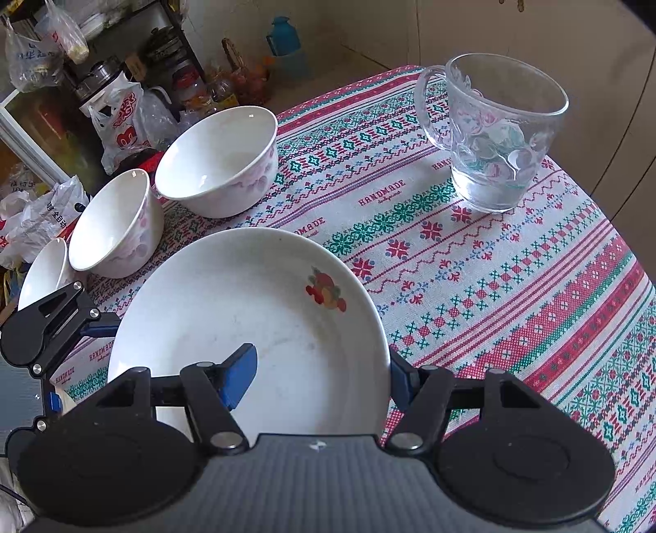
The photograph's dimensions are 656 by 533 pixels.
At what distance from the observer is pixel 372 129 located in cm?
26.1

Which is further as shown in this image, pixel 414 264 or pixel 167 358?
pixel 414 264

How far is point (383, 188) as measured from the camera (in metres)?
0.227

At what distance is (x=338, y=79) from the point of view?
125.6 centimetres

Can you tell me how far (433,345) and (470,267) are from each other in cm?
6.0

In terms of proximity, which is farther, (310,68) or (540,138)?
(310,68)

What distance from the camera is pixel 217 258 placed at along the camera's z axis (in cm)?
16.9

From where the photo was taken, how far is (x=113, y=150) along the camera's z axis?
38.32 inches

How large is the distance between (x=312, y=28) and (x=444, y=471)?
5.869 feet

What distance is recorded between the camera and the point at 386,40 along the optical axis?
36.33 inches

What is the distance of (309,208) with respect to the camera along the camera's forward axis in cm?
23.4

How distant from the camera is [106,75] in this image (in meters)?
0.804

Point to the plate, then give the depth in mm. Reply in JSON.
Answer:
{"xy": [245, 311], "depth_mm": 168}

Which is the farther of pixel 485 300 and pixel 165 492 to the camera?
pixel 485 300

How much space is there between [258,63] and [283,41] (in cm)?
17.0

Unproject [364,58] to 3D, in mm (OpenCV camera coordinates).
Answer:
(222, -1052, 1147)

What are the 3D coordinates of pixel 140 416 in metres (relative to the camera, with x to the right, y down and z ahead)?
(-0.042, 0.032, 0.059)

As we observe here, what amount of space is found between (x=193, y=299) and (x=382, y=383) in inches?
4.72
